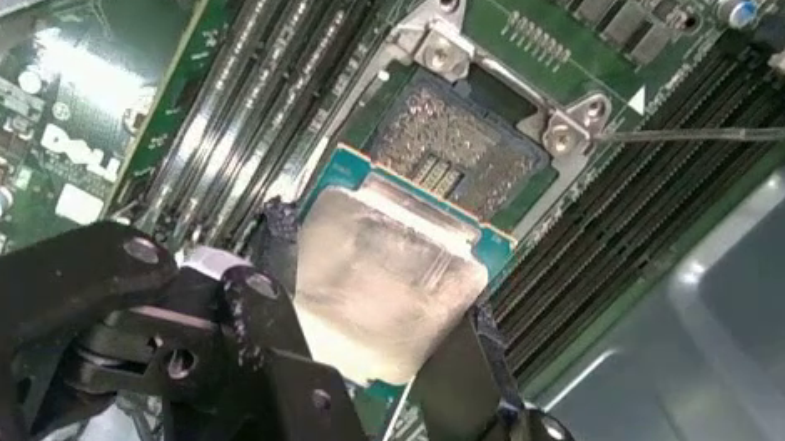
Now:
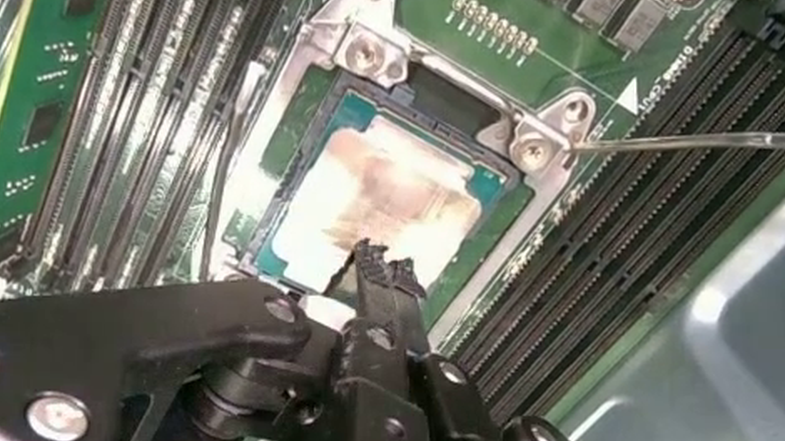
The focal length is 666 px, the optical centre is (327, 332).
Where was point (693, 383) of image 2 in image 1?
[676, 334]
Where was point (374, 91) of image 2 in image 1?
[442, 84]
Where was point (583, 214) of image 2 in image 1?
[595, 193]
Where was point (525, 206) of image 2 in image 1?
[550, 184]
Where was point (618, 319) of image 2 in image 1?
[617, 283]
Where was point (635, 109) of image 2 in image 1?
[642, 111]
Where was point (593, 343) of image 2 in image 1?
[596, 302]
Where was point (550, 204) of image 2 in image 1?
[570, 184]
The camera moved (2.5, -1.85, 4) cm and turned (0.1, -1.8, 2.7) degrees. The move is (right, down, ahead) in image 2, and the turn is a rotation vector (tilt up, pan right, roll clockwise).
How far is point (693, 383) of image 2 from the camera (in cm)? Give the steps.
Match in image 1: (676, 334)
Lens distortion: small
Corrected for the turn = (676, 334) rotated by (-0.1, 1.8, -2.7) degrees = (703, 318)
Parallax in y = 318 - 383 = -65 px
Pixels from centre = 318 - 332 = -14 px
Depth = (focal length * move down - pixels from centre * move ahead) / parallax = (666 * (-1.85) - (-14) * 4) / (-65) = (-1232.1 - (-56)) / (-65) = -1176.1 / (-65) = 18.1 cm
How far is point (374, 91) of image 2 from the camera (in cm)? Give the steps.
Match in image 1: (442, 84)
Lens distortion: small
Corrected for the turn = (442, 84) rotated by (-0.1, 1.8, -2.7) degrees = (452, 78)
Parallax in x = 452 - 374 = 78 px
Pixels from centre = 452 - 327 = 125 px
Depth = (focal length * move right - pixels from centre * move ahead) / parallax = (666 * 2.5 - 125 * 4) / 78 = (1665 - 500) / 78 = 1165 / 78 = 14.9 cm
